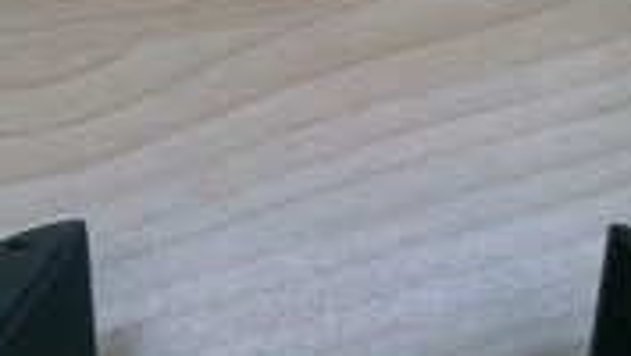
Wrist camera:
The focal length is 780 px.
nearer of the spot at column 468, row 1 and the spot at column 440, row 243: spot at column 440, row 243
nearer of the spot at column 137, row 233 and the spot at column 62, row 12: spot at column 137, row 233
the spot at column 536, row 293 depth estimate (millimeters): 115
